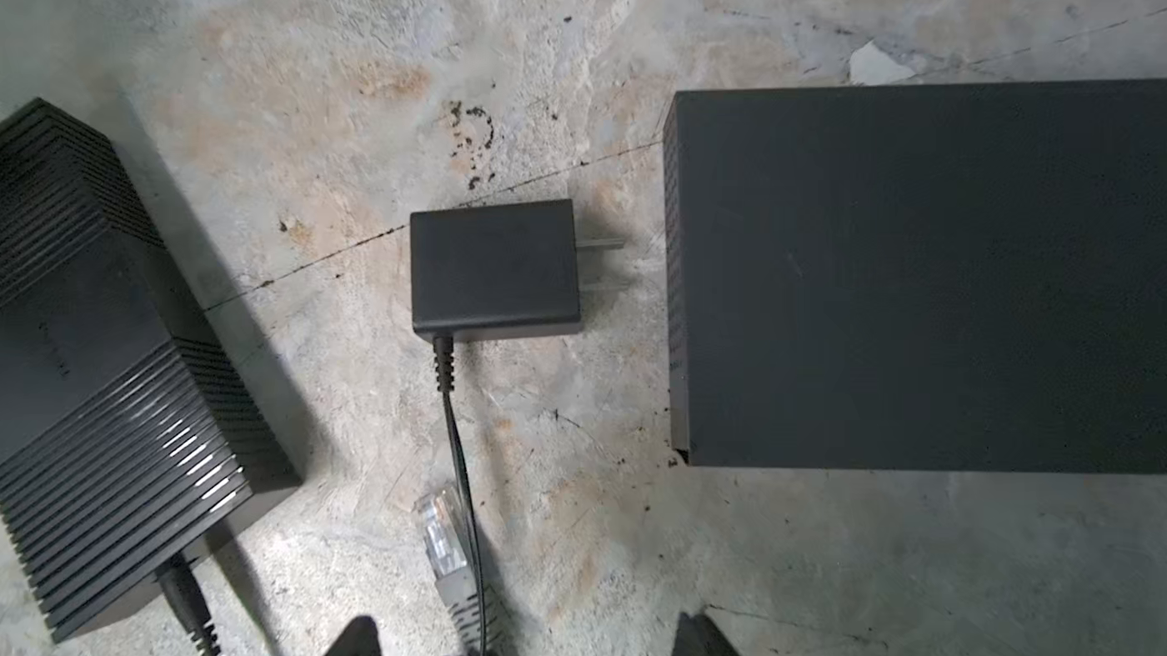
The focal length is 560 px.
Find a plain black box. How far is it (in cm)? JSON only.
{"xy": [976, 277], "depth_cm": 15.3}
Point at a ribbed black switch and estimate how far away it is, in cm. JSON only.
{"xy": [75, 369], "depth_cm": 16.4}
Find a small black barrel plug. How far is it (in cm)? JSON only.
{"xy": [184, 598], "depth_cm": 16.0}
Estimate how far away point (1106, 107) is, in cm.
15.7
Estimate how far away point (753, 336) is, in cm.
15.4
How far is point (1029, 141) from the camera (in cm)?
15.7
